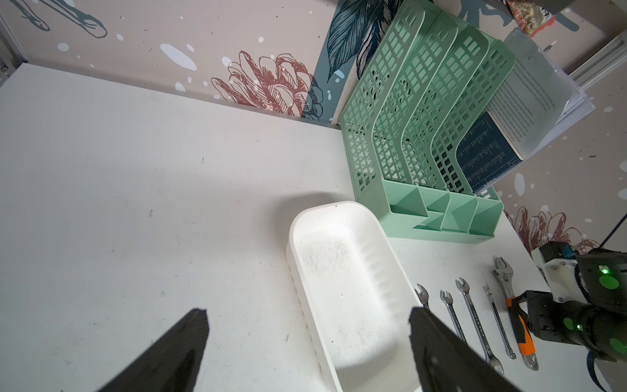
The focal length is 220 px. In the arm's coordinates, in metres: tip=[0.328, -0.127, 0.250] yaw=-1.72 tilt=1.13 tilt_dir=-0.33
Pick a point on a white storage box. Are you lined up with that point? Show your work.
White storage box: pixel (358, 298)
Where the gripper would land, going straight down: (244, 346)
Offset right in the image ~ 0.172 m
Offset up in the image ~ 0.062 m
Image right, in the arm's axes = (cos(yaw), sin(yaw)) = (cos(-1.72), sin(-1.72)) = (-0.149, -0.989)
Image up, in the arm's axes = (-sin(yaw), cos(yaw)) = (0.989, -0.149)
Move = offset right * image right + offset up * image up = 0.172 * (-0.149, -0.989) + 0.062 * (0.989, -0.149) = (0.036, -0.179) m
Target = tip + move = (0.328, -0.127) + (0.036, -0.179) = (0.364, -0.306) m
Distance to move = sqrt(0.036**2 + (-0.179)**2) = 0.183 m
Lined up (within 0.02 m)? 0.183 >= 0.02, so no
